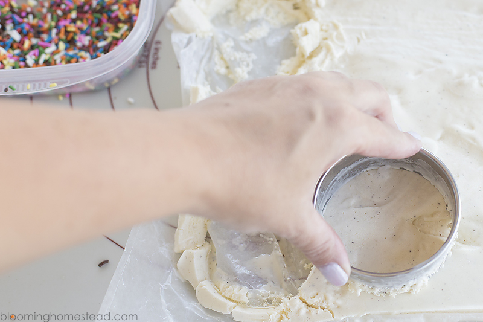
The distance between the lens and the metal round cookie cutter at (409, 164) is 254 millimeters.
The range from the camera to the point at (115, 240) is 309 millimeters.
Of the point at (199, 242) and the point at (188, 151), the shallower in depth is the point at (188, 151).
The point at (115, 240) and the metal round cookie cutter at (409, 164) sit about 197 millimeters from each other.
The real-world distance between the point at (70, 183) and the point at (188, 151) is approximately 42 millimeters.
The z-distance from the camera to the point at (70, 183) is 150 millimeters.
